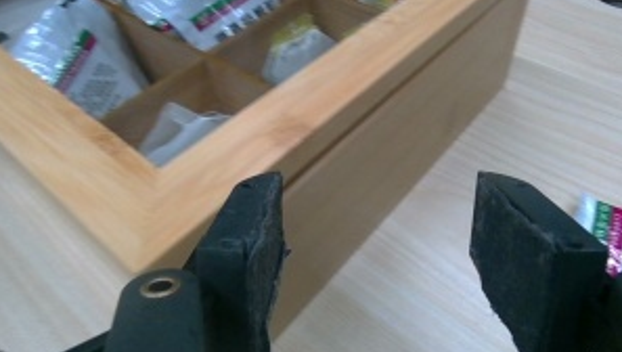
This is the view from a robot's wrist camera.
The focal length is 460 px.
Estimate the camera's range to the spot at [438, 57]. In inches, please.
Maybe 7 inches.
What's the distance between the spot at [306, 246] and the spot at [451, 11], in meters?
About 0.11 meters, straight-line.
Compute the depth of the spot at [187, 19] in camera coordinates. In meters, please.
It's about 0.21 meters away.
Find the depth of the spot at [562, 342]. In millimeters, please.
Around 70 millimeters.
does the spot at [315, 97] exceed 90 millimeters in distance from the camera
Yes
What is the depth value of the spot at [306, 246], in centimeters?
Its depth is about 17 centimeters.
